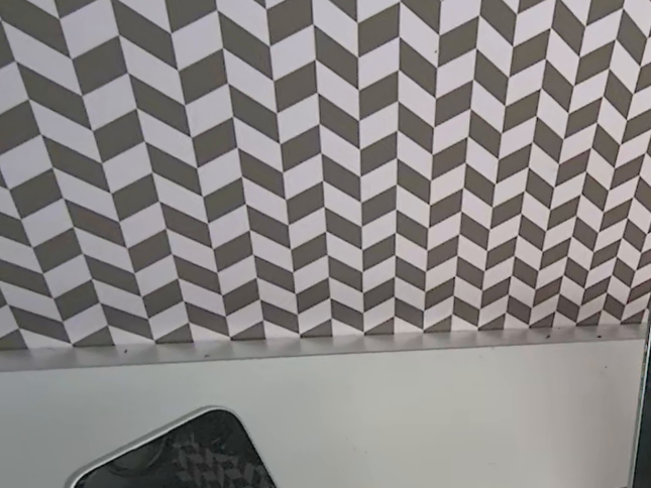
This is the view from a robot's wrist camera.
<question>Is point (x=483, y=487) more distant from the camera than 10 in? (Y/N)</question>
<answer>Y</answer>
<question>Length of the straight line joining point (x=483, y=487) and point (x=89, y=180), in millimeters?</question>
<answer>Just about 314 mm.</answer>
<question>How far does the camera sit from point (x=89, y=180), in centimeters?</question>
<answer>Its depth is about 57.6 cm.</answer>
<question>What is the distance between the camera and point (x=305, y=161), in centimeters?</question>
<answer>About 57.1 cm.</answer>
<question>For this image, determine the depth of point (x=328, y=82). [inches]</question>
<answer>Approximately 21.2 in.</answer>
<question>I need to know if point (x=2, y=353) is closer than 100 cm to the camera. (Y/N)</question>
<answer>Y</answer>
